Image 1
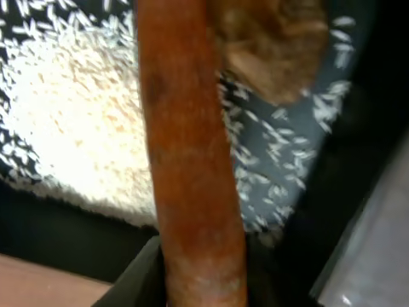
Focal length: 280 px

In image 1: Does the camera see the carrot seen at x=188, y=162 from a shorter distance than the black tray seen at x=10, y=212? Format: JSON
{"estimate": true}

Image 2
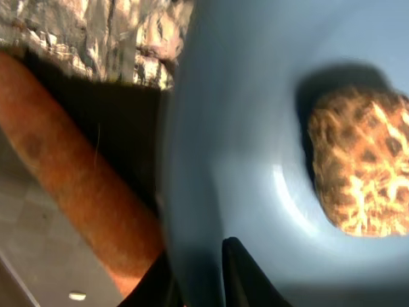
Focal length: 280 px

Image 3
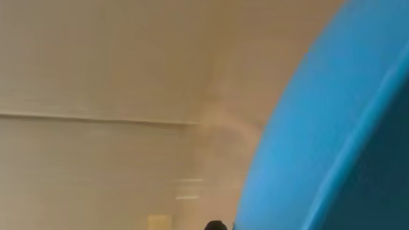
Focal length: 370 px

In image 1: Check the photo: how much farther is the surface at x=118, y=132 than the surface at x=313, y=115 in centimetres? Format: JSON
{"estimate_cm": 2.1}

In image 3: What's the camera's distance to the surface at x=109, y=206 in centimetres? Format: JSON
{"estimate_cm": 64.2}

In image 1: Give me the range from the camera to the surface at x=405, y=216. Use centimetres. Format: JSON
{"estimate_cm": 14.2}

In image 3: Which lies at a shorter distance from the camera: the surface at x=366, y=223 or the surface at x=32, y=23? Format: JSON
{"estimate": "surface at x=366, y=223"}

